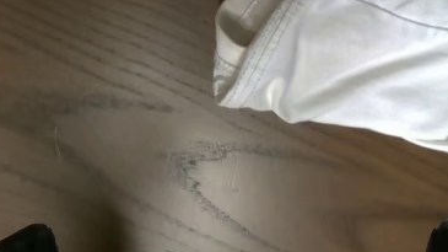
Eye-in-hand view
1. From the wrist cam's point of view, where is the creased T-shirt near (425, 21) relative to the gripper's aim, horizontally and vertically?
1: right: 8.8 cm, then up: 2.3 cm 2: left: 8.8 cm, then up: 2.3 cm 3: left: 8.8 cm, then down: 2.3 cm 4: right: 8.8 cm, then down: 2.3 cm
1
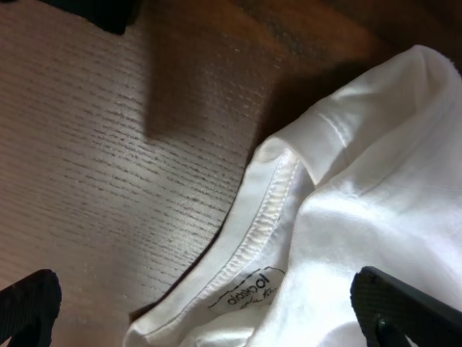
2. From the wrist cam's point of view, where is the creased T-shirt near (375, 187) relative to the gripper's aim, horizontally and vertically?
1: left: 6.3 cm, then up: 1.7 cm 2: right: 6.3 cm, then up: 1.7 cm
2
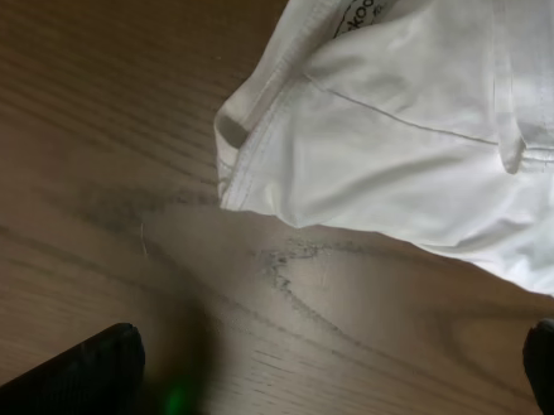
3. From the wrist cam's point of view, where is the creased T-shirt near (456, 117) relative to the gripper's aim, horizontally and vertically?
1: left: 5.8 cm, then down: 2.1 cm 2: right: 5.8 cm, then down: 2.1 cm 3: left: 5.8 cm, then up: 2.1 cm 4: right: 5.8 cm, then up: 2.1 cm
4
